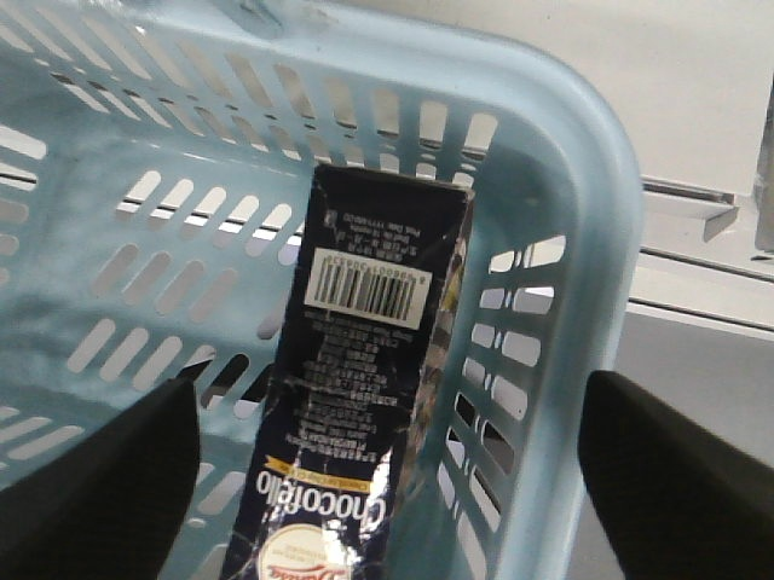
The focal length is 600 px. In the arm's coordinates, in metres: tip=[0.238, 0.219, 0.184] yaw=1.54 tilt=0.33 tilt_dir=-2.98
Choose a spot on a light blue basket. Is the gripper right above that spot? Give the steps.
Light blue basket: pixel (167, 126)
Where the gripper would land: (392, 383)
Offset right in the image ≈ -0.119 m
Offset up in the image ≈ 0.091 m
Image right, in the arm's axes = (cos(yaw), sin(yaw)) = (cos(1.54), sin(1.54)) = (0.031, 1.000)
Image up, in the arm's axes = (-sin(yaw), cos(yaw)) = (-1.000, 0.031)
Move = offset right · image right + offset up · image up = -0.119 · (0.031, 1.000) + 0.091 · (-1.000, 0.031) = (-0.095, -0.116) m
New position = tip + move = (0.238, 0.219) + (-0.095, -0.116) = (0.143, 0.103) m
Distance to move = √((-0.095)² + (-0.116)²) = 0.150 m
Lined up (within 0.02 m)? 0.150 ≥ 0.02, so no
